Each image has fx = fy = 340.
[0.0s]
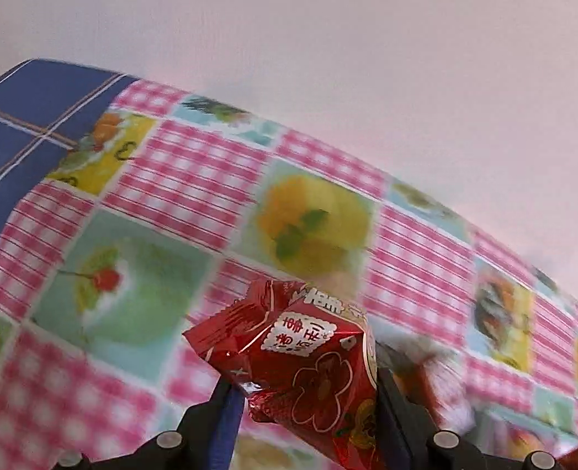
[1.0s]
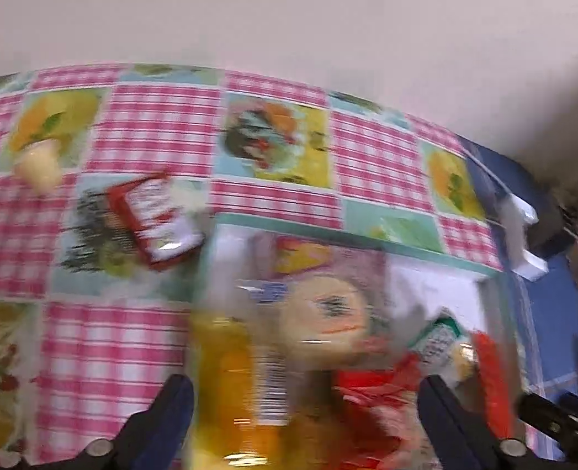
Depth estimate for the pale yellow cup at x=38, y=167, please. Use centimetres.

22.8 centimetres.

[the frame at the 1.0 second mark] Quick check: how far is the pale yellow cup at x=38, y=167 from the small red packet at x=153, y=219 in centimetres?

12.5 centimetres.

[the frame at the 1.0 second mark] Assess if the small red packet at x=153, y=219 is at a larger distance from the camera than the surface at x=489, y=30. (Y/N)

N.

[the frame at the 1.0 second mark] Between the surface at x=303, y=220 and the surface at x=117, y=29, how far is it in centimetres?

31.7 centimetres.

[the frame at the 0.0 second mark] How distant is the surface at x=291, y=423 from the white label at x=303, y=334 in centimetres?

2.9 centimetres.

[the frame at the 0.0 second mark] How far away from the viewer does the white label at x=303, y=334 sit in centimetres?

9.6 centimetres.

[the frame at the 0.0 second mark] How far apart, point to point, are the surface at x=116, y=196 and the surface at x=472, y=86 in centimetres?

33.9 centimetres.

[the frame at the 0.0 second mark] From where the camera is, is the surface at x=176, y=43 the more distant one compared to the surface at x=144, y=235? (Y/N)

Y.

